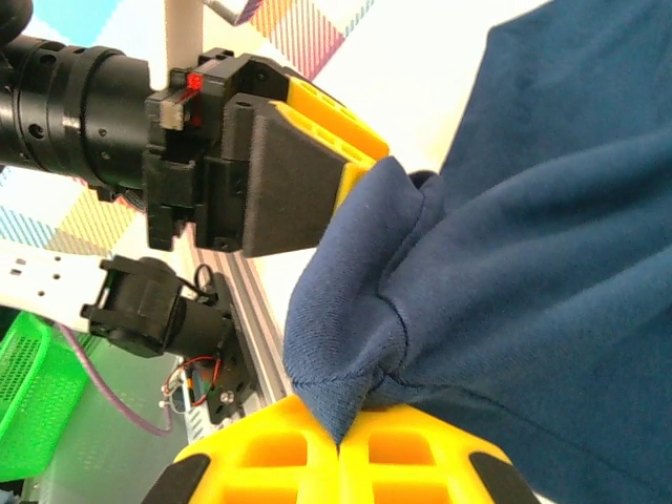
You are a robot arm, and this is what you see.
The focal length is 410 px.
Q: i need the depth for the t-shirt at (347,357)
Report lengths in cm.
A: 7.6 centimeters
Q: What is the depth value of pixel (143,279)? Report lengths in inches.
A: 15.5 inches
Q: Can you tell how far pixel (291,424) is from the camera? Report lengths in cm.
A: 7.3 centimeters
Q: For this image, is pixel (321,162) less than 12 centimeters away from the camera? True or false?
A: false
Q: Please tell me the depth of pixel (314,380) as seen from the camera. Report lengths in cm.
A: 7.3 centimeters
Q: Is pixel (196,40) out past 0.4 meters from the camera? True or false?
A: false
